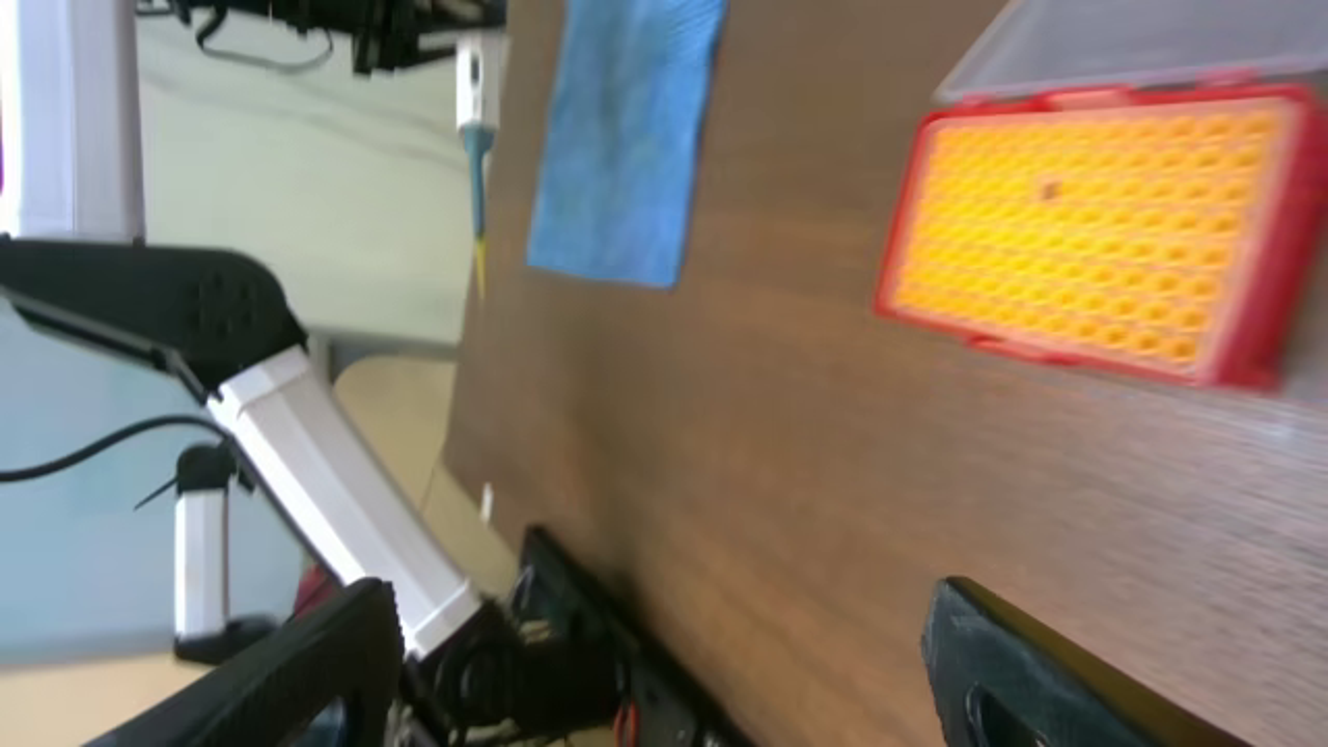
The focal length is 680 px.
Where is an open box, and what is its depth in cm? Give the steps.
Position in the image: (1241, 357)
Opposite edges: (1084, 366), (1125, 87)
Apparent span = √((1125 − 1084)² + (366 − 87)²) = 282 px
Physical span ≈ 8.8 cm
Depth = focal length × physical span / apparent span = 680 × 8.8 / 282 = 21.2 cm
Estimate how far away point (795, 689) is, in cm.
38.4
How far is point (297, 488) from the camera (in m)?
0.386
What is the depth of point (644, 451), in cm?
53.5
